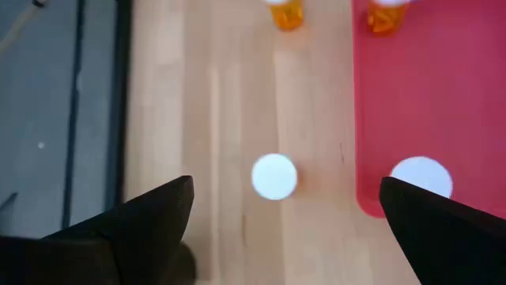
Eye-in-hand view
Prompt: Is the white cap at pixel 273,171 small enough across to fit between gripper fingers set to 2 cm? Return a boolean.
Response: false

Prompt: relative to the white cap at pixel 273,171, is the bottle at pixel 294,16 down or up in the photo
Response: up

